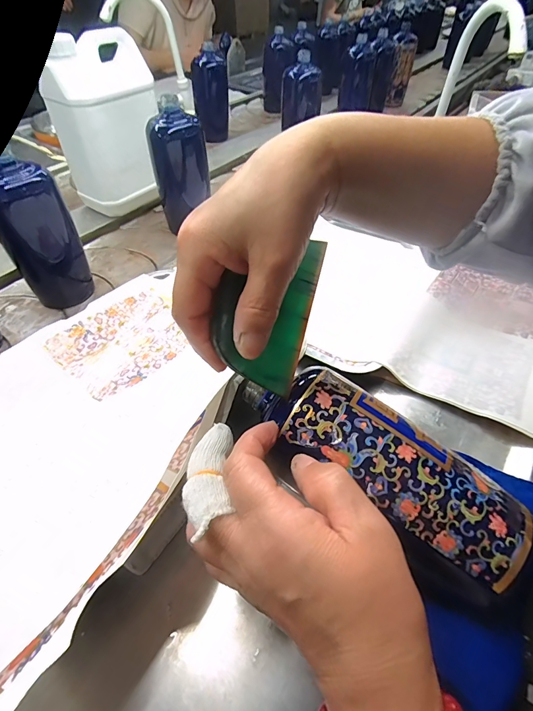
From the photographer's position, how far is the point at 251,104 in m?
1.160

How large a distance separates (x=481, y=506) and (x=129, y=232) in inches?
24.46

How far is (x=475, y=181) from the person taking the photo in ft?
0.695

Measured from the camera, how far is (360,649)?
0.147m

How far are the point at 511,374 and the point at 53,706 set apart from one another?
1.617 feet

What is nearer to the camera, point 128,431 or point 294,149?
point 294,149

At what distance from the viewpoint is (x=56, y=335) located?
0.415m

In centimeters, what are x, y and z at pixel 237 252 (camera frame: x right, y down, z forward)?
(-1.5, -5.3, 19.0)

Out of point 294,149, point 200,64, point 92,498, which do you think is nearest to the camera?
point 294,149

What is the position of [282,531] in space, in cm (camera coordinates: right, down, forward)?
(0.7, 7.6, 16.1)

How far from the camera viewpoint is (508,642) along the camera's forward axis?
20.7 cm

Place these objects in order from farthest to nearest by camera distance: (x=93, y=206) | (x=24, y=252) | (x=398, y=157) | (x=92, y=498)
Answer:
(x=93, y=206)
(x=24, y=252)
(x=92, y=498)
(x=398, y=157)

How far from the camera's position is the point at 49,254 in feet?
1.541

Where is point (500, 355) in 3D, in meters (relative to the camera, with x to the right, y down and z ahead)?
(0.274, 0.000, 0.432)

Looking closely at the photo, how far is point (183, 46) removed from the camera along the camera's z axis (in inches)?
57.25

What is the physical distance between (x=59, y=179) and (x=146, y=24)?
1142 mm

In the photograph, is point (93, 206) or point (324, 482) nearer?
point (324, 482)

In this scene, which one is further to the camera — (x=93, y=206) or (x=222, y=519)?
(x=93, y=206)

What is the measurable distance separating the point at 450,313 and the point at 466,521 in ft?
1.139

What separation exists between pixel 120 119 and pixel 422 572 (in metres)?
0.690

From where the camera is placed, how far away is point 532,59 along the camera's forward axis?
1.307m

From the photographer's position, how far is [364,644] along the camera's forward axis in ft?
0.482

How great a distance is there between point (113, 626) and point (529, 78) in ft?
6.381
